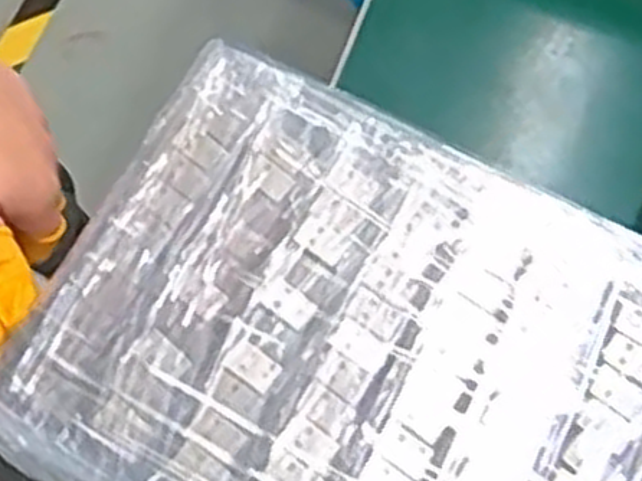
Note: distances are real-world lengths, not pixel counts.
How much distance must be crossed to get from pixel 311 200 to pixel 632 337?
121 mm

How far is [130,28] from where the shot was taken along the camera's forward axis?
135.2 centimetres

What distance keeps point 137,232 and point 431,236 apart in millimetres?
103

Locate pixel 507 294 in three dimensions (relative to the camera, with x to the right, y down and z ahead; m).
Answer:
(0.065, 0.018, 0.377)

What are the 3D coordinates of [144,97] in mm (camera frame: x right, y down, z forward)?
(-222, -180, 1329)

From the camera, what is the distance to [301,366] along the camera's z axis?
0.36 meters

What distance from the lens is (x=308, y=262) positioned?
37.5 centimetres

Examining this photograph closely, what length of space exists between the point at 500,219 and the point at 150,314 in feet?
0.42

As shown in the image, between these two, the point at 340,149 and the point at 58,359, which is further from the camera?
the point at 340,149

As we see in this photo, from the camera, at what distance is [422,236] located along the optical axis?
0.38 metres

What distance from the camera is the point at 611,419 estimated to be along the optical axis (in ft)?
1.20

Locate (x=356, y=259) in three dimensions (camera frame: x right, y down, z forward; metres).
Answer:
(0.012, 0.007, 0.376)

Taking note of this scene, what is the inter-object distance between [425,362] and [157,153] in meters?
0.12

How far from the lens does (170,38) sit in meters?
1.35

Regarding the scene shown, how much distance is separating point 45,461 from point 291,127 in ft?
0.47

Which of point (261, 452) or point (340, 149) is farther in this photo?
point (340, 149)

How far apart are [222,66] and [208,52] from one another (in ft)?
0.04

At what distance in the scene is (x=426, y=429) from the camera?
0.36 m

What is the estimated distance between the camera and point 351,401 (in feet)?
1.19

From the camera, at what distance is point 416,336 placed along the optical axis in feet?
1.22
